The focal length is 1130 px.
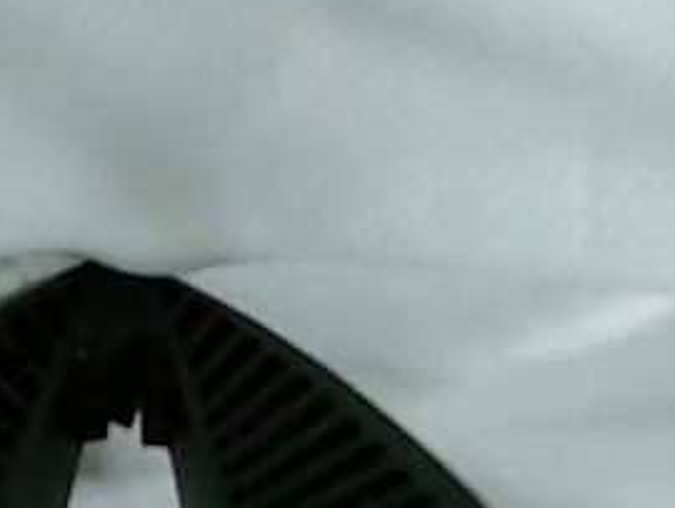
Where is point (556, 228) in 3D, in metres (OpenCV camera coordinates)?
(0.024, -0.003, 0.129)

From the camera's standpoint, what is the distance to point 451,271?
0.429 ft

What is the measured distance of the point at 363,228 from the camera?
13.1 centimetres

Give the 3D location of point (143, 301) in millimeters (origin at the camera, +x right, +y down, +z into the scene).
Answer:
(-24, 6, 142)

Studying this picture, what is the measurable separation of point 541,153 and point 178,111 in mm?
39

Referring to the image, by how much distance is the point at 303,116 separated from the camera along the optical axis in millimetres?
123

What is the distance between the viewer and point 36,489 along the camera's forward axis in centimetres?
10.4

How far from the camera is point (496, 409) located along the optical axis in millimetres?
142

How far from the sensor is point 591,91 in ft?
0.420

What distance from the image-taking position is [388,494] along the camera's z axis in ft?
0.332

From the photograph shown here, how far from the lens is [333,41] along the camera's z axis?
11.9cm

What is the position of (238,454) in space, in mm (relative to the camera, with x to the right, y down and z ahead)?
(-9, 18, 104)

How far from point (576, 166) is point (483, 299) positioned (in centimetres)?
1.8

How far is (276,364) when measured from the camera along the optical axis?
130mm
